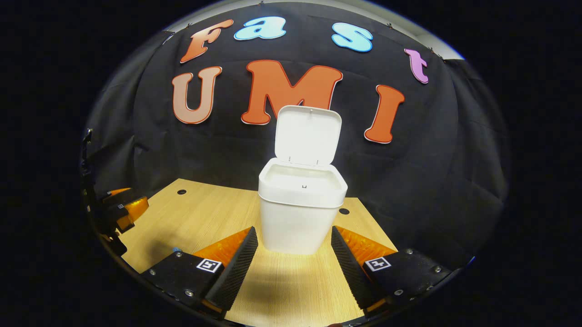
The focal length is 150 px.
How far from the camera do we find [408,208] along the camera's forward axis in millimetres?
578

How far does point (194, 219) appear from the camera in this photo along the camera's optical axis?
44.1cm

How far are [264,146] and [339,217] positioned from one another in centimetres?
47.3

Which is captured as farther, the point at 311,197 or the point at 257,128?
the point at 257,128

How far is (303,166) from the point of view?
0.452m

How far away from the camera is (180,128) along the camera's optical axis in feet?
1.719

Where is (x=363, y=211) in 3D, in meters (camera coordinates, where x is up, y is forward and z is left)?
(-0.249, 0.632, -0.349)

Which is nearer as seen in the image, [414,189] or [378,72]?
[378,72]

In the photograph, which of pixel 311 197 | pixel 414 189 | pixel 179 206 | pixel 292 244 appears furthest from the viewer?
pixel 414 189

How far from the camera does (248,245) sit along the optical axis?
0.115 metres

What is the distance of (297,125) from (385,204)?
2.179 feet

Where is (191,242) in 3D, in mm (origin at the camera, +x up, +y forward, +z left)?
(-278, 330, 330)

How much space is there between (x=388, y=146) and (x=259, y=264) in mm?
725

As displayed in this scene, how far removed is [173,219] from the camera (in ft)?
1.290

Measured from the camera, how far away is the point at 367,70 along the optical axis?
406 millimetres

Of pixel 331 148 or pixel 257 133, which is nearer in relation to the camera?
pixel 331 148

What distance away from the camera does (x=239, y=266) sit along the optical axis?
8.3cm

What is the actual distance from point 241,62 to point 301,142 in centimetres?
43.0

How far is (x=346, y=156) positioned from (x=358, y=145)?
0.080m

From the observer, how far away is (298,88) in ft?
1.512

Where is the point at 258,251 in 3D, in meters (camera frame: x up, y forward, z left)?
(-0.296, 0.372, 0.105)

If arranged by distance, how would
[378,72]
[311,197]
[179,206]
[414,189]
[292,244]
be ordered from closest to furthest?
[311,197] → [292,244] → [378,72] → [179,206] → [414,189]

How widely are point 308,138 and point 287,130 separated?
69 mm
